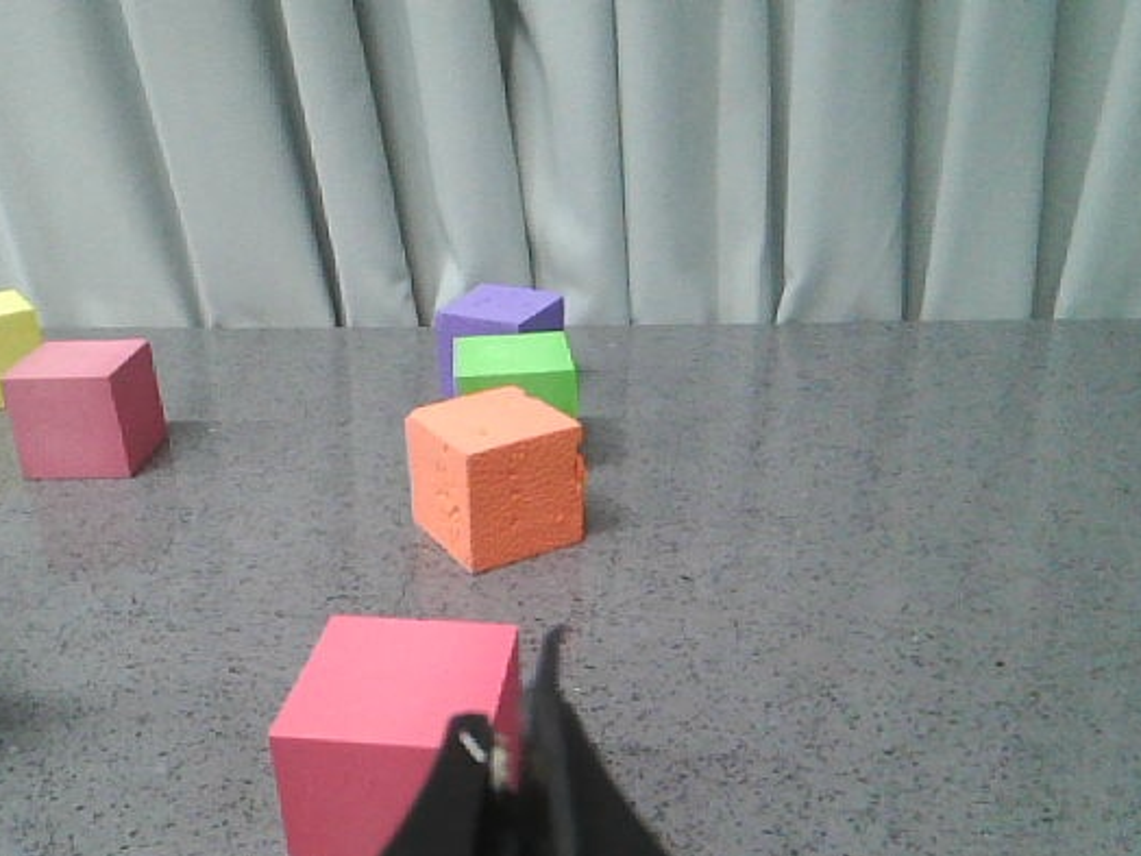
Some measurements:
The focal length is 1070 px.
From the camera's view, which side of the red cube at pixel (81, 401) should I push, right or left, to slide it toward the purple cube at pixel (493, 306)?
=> left
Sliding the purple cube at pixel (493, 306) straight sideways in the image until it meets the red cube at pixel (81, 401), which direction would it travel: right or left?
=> left
